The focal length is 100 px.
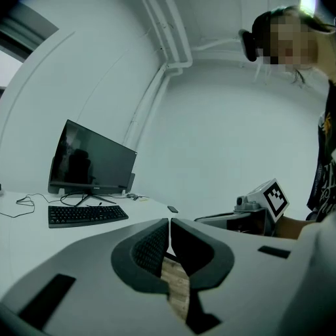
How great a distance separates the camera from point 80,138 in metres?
0.454

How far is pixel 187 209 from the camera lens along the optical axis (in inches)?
43.44

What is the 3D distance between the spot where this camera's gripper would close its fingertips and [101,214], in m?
0.557

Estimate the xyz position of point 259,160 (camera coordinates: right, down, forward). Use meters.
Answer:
(1.050, -0.082, 0.903)

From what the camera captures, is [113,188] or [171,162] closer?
[113,188]

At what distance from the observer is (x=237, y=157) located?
3.260 ft

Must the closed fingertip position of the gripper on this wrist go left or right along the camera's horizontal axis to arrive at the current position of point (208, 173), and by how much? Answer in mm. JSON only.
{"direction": "right", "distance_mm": 458}

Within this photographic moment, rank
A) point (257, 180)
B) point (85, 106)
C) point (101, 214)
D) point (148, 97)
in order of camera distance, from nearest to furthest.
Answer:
point (101, 214), point (85, 106), point (257, 180), point (148, 97)

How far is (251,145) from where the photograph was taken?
3.127ft

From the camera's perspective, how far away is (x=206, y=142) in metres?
1.129

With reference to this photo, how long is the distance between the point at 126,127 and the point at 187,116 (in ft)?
2.630

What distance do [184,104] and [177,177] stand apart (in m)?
1.051

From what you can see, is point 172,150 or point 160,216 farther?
point 172,150

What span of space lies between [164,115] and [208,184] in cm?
113.8

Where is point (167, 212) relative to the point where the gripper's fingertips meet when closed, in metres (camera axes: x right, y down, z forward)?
(-0.012, 0.384, 0.822)

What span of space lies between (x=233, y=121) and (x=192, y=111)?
1.828 feet

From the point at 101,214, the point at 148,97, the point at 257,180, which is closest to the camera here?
the point at 101,214

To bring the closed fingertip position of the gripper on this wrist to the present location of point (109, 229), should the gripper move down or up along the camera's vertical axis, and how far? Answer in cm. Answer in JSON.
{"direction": "down", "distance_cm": 25.3}

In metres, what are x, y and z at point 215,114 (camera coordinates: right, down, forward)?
(0.616, -0.697, 1.131)

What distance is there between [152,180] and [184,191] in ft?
1.475

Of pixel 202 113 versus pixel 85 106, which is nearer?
pixel 85 106

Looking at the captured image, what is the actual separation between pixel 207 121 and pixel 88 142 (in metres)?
1.265

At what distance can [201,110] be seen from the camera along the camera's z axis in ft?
3.939

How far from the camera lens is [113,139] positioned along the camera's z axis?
0.909 meters

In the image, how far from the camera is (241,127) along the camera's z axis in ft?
3.315

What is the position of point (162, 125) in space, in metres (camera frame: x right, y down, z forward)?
(-0.079, -0.602, 1.348)

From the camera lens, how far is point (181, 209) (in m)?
1.123
